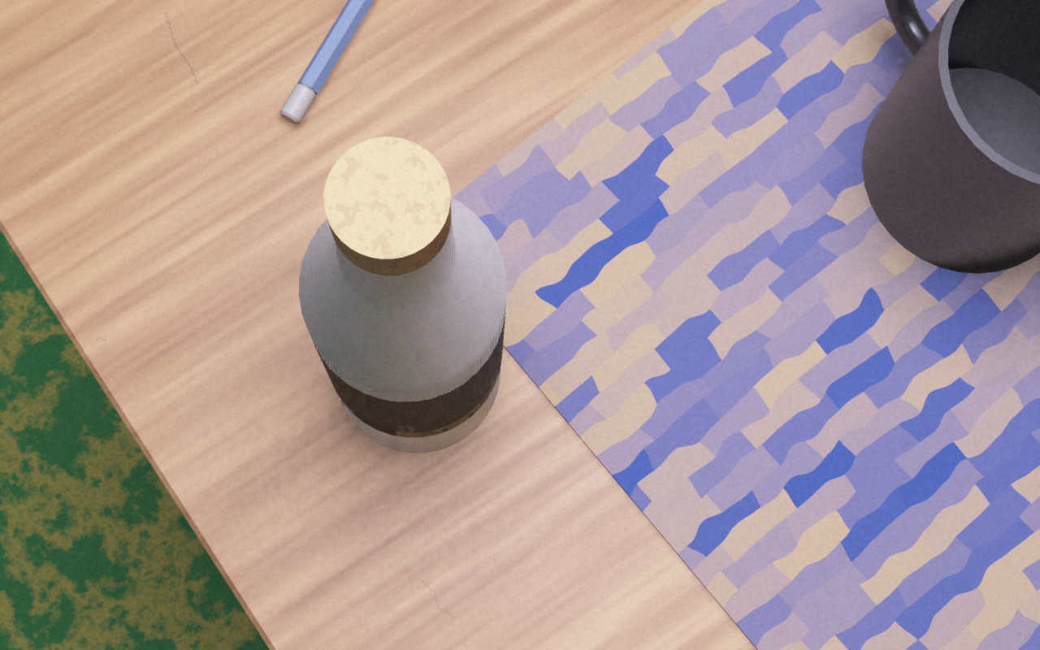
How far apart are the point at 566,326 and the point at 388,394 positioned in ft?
0.474

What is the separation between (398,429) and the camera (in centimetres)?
58.2

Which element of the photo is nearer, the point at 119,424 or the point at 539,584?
the point at 539,584

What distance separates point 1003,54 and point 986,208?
0.310 ft

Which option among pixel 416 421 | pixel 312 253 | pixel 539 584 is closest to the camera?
pixel 312 253

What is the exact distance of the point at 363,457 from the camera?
637mm

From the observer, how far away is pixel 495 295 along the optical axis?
50.0cm

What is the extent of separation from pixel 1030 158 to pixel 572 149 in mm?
171

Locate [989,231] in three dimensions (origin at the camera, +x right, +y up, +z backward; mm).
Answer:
(160, 32, -600)

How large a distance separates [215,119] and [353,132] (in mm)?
52

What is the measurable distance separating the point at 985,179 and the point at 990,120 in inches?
4.31

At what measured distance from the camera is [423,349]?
48.6 cm

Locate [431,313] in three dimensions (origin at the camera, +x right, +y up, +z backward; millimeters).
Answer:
(-24, 3, -472)

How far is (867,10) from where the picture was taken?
674 mm

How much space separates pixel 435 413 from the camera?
0.555 m

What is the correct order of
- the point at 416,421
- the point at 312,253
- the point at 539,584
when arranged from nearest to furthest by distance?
the point at 312,253, the point at 416,421, the point at 539,584

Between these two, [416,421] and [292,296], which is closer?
[416,421]

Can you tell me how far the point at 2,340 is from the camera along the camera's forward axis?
5.248 ft

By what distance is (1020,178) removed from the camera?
0.546 m

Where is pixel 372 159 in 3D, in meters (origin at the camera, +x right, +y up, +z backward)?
(-0.035, 0.039, -0.419)

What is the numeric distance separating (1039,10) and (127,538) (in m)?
1.133

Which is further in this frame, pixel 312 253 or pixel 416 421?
pixel 416 421

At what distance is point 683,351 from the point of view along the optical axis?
64.5 centimetres
